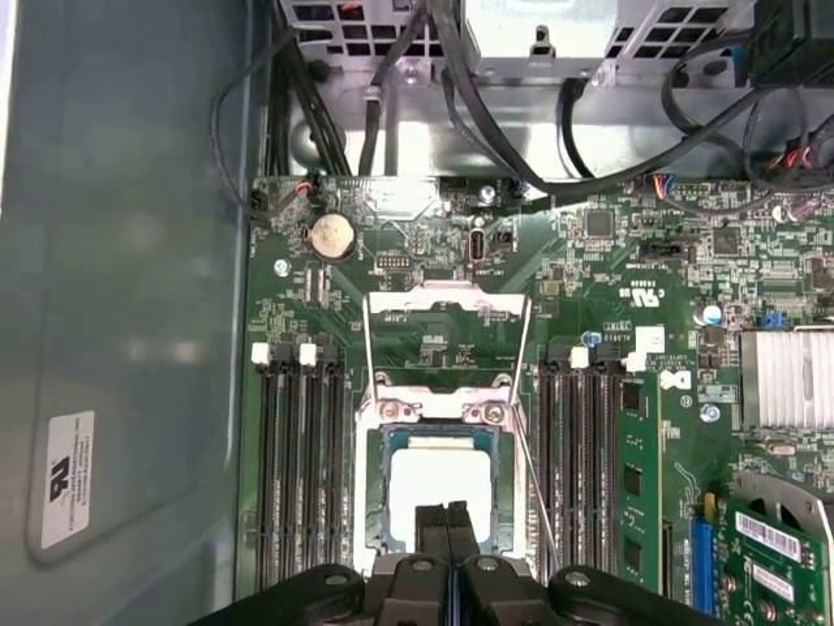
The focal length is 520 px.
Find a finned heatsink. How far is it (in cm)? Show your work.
Position in the image: (785, 378)
Edges: (787, 331), (787, 427)
Size in pixels = 427 − 331 = 96 px
Real size ≈ 4.1 cm
Depth = focal length × real size / size in pixels = 520 × 4.1 / 96 = 22.2 cm
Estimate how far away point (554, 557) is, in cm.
22.4
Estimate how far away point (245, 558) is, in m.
0.227
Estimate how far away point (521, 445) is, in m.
0.229
